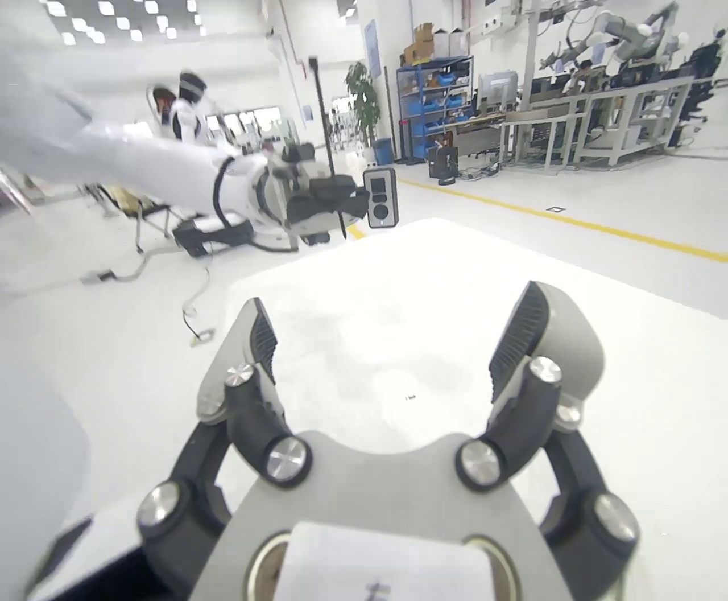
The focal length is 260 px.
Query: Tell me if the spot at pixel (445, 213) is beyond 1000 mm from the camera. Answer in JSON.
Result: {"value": true}
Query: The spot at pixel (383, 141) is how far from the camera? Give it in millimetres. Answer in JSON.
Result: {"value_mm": 4922}
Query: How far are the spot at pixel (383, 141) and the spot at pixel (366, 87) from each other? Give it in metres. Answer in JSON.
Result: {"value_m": 0.935}
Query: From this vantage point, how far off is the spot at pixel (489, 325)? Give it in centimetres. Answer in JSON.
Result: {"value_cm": 36.5}
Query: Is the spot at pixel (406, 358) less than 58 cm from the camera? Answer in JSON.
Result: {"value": true}
